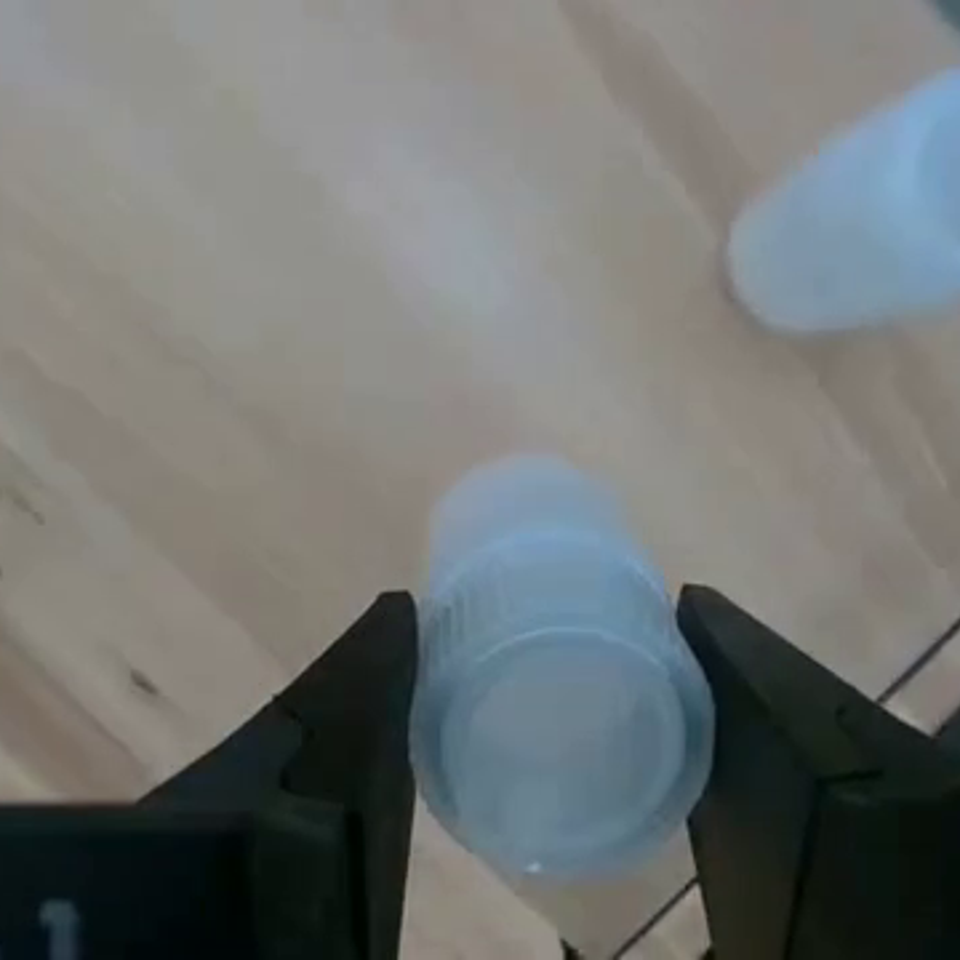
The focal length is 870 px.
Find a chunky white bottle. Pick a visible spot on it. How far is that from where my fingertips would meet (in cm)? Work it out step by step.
Where the fingertips would meet: pixel (521, 634), depth ≈ 10.9 cm
Chunky white bottle: pixel (929, 209), depth ≈ 11.7 cm
Ahead = object depth - fingertip depth = 11.7 - 10.9 = 0.8 cm
Right of the fingertips ≈ 5.6 cm
Down from the fingertips ≈ -5.6 cm
Total distance = sqrt(ahead^2 + right^2 + down^2) = sqrt(0.8^2 + 5.6^2 + (-5.6)^2) = 8.0 cm
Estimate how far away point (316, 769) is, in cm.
6.4
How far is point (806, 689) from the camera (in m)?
0.077
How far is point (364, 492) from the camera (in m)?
0.184
